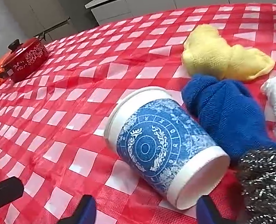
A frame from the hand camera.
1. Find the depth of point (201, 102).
Approx. 17.3 centimeters
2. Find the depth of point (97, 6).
Approx. 192.9 centimeters
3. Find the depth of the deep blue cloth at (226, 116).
Approx. 15.6 centimeters
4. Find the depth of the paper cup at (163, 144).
Approx. 13.8 centimeters
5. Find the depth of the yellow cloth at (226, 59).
Approx. 21.6 centimeters
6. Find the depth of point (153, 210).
Approx. 16.2 centimeters
